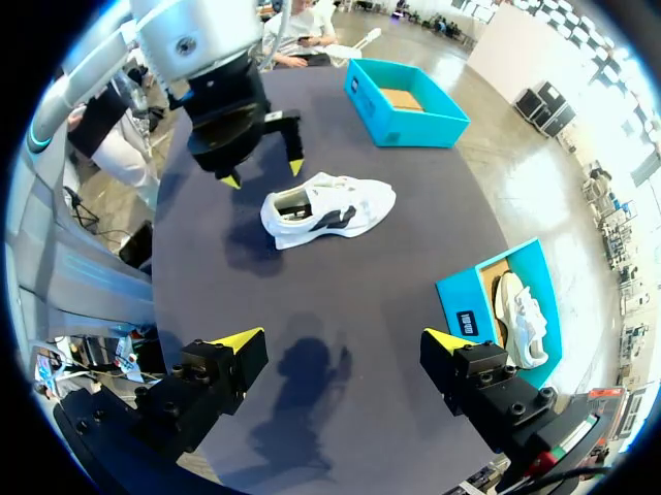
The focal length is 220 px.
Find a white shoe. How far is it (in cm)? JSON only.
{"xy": [331, 211], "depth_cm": 38.3}
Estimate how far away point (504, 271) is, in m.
0.511
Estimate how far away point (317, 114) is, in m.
0.583
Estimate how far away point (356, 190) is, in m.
0.421
